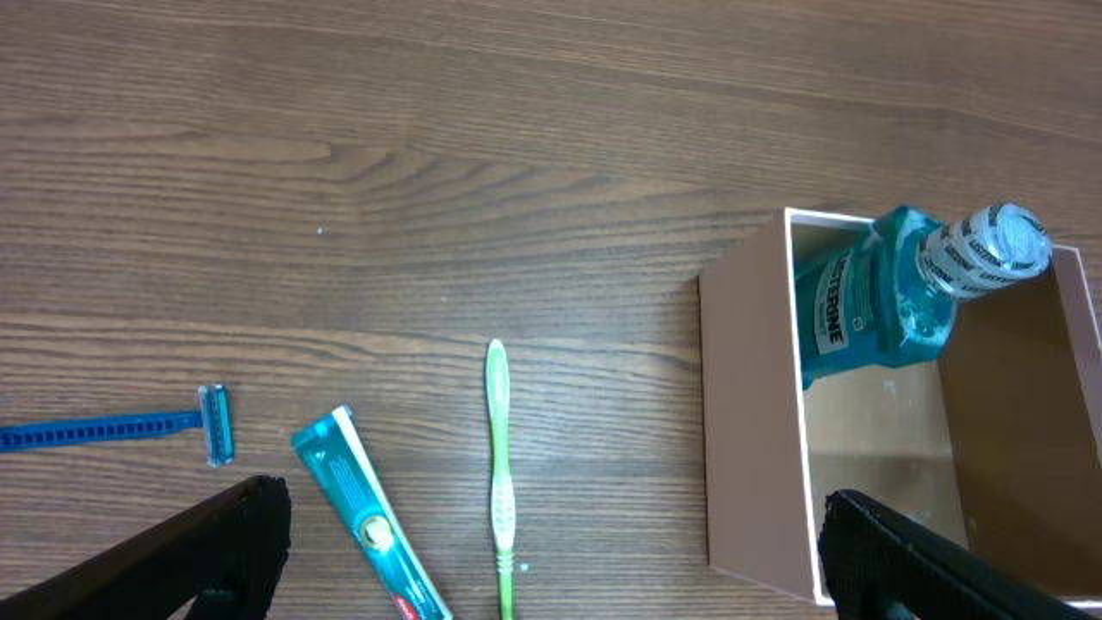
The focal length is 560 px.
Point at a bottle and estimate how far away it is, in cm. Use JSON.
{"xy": [882, 293], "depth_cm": 25.4}
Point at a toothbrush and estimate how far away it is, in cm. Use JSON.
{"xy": [503, 505], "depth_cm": 30.8}
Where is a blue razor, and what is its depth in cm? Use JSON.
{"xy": [140, 424], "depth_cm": 29.2}
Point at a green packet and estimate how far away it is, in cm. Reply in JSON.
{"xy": [328, 445], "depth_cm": 30.1}
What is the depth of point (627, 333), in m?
0.362
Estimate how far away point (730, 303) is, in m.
0.330
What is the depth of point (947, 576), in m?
0.066
